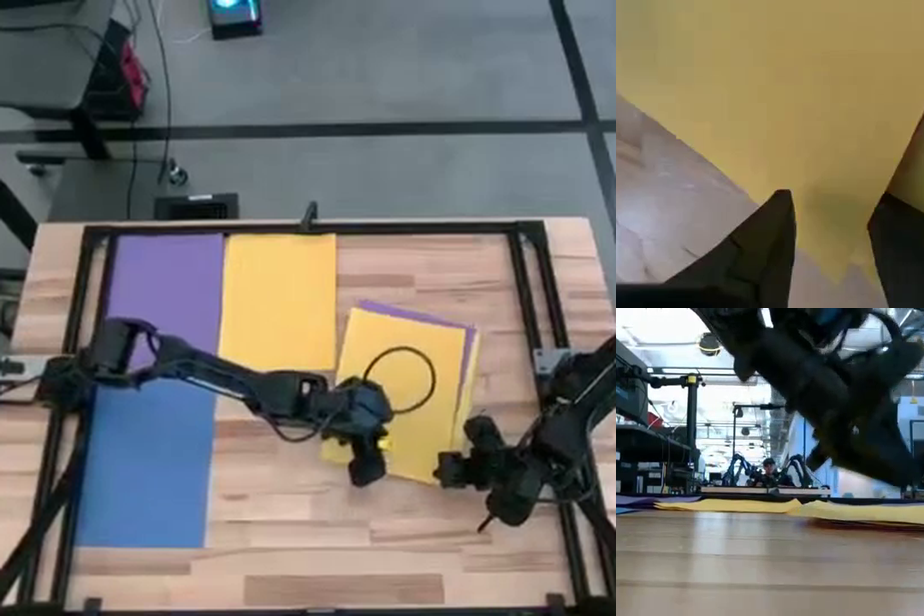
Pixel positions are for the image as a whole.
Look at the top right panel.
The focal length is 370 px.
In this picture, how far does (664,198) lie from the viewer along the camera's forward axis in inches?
7.59

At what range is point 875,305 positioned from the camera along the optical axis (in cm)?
11.8

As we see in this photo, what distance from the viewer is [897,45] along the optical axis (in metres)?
0.09

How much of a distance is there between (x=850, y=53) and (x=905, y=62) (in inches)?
0.64

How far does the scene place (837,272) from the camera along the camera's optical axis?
0.413 ft

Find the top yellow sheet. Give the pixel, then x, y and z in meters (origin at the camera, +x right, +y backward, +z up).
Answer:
(779, 75), at (0.003, -0.122, 0.026)

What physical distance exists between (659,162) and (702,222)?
38mm

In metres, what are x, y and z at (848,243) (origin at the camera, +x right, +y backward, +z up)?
(0.026, -0.119, -0.029)

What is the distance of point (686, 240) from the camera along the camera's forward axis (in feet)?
0.62

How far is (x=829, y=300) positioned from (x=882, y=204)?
0.06 m

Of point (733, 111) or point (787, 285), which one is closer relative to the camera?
point (787, 285)

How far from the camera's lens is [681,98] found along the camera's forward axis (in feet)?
0.53

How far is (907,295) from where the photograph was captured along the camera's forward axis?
7.6 centimetres

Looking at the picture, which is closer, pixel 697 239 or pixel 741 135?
pixel 741 135

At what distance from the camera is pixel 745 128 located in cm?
13.9

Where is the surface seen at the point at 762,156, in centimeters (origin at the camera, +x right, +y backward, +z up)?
(-0.2, -13.7, -0.1)

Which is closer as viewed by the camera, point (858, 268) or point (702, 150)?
point (858, 268)

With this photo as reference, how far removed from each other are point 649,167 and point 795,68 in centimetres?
11.1
